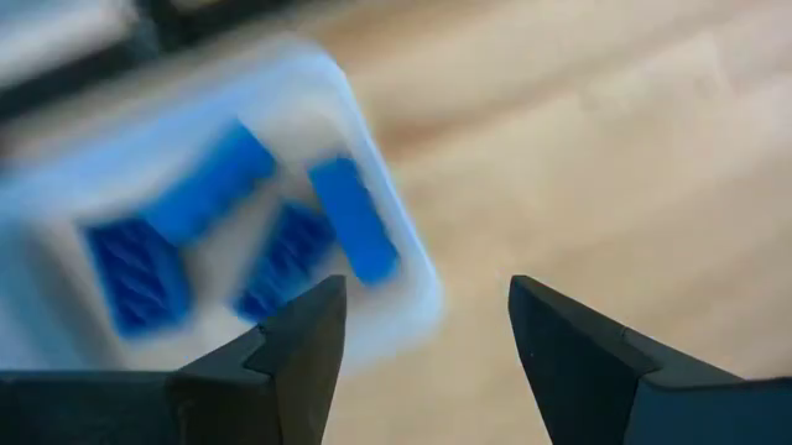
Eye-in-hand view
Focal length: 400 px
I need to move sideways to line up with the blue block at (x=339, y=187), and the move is 4 cm to the left.
